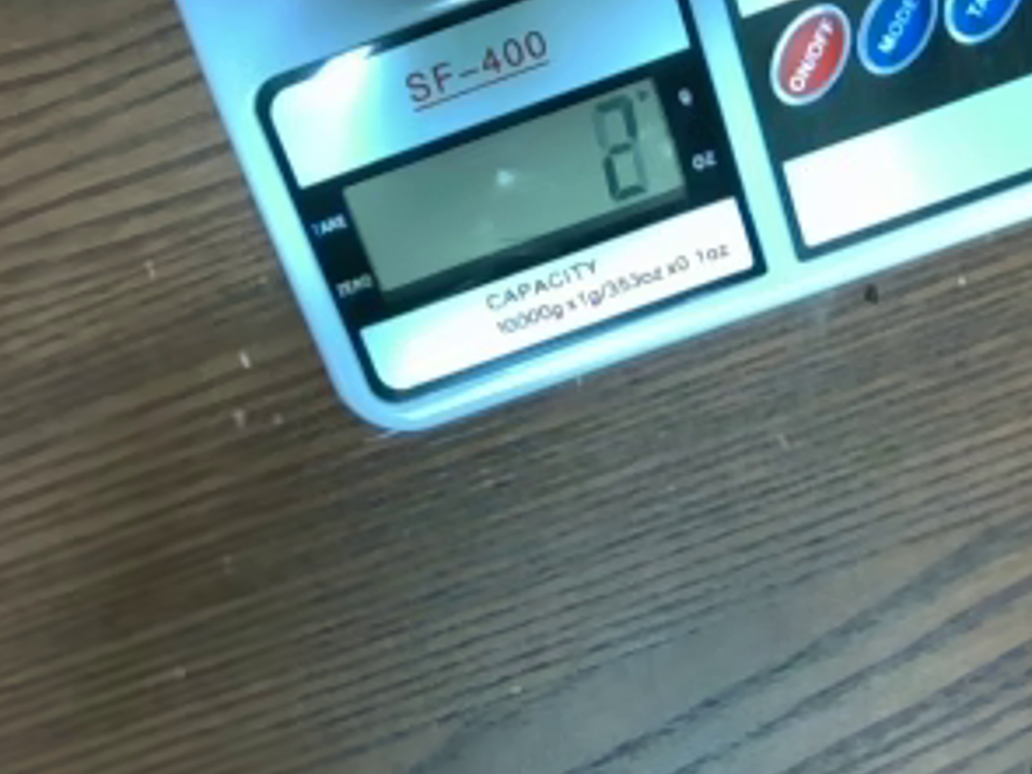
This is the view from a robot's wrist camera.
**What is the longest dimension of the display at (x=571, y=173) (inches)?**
about 2.0 inches

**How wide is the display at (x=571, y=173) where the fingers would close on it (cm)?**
about 1.8 centimeters

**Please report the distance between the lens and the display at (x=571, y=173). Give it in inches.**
about 7.1 inches

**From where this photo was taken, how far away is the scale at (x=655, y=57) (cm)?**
about 17.7 centimeters

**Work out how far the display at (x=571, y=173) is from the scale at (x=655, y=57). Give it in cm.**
about 2.2 centimeters

